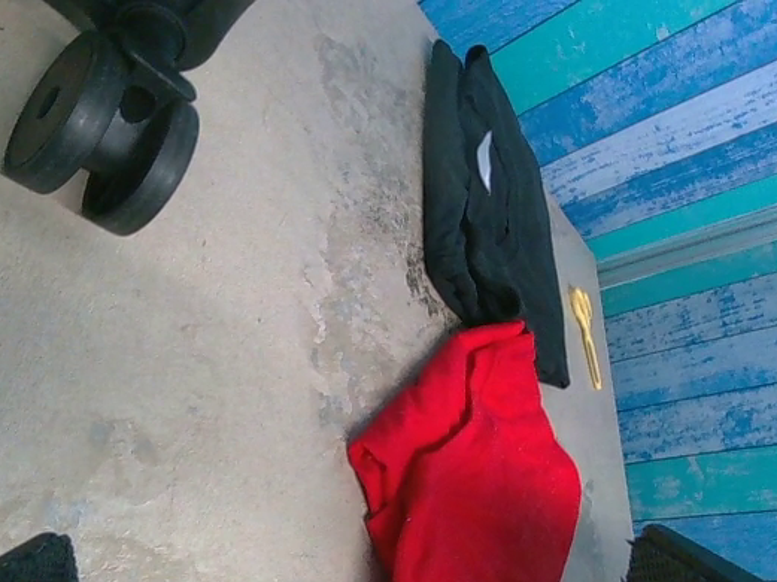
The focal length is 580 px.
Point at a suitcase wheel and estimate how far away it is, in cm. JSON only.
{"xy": [105, 127], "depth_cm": 18.1}
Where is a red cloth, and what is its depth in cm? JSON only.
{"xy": [479, 508], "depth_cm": 37.9}
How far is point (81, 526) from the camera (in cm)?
19.9
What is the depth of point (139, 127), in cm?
20.0
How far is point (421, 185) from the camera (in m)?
0.473
